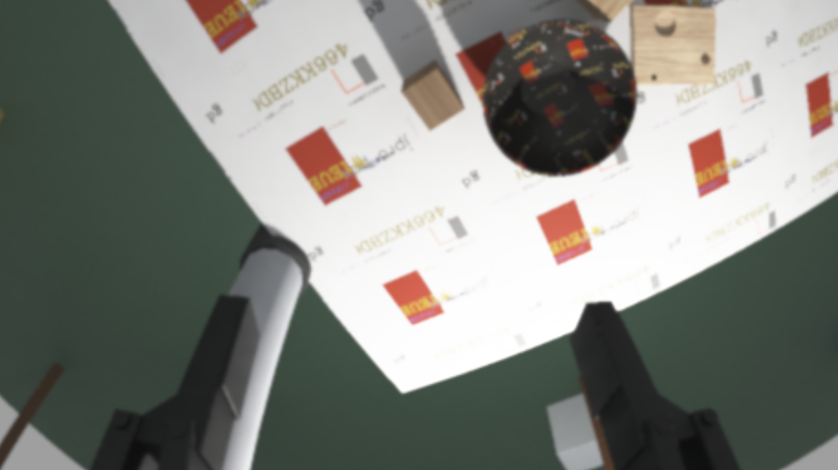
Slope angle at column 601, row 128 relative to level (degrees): 52
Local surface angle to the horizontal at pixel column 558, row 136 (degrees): 43
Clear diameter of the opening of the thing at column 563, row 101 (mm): 145
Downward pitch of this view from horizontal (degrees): 59
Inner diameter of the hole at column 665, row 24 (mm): 27
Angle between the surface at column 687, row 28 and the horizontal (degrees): 0
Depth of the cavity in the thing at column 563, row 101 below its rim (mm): 55
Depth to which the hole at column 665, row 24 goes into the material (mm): 6
